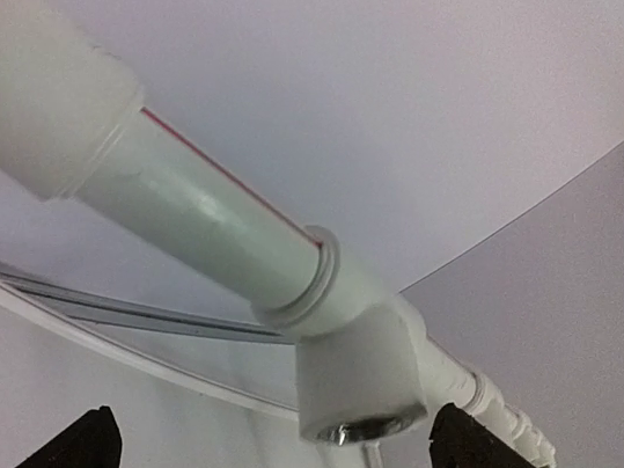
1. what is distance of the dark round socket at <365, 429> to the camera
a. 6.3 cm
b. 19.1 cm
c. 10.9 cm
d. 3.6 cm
c.
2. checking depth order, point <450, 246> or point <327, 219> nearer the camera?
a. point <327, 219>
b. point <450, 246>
a.
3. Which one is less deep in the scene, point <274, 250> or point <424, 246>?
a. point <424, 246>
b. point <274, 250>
b.
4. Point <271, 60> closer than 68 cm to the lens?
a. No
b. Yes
b.
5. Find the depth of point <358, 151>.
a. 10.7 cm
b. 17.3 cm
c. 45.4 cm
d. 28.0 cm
c.
